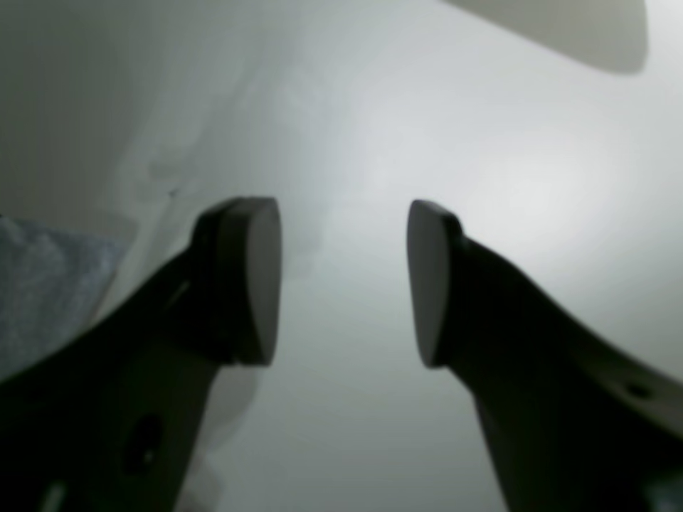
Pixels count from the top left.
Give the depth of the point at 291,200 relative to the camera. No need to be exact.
It's roughly 12 inches from the lens.
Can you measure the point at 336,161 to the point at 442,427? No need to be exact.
Best guess: 9 inches.
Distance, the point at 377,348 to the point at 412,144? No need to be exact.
About 7 inches apart.
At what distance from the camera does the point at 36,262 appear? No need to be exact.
About 9 inches.
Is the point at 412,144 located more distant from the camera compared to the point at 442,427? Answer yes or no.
yes
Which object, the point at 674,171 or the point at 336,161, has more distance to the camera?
The more distant is the point at 674,171.
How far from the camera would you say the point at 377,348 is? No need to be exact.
About 11 inches from the camera.
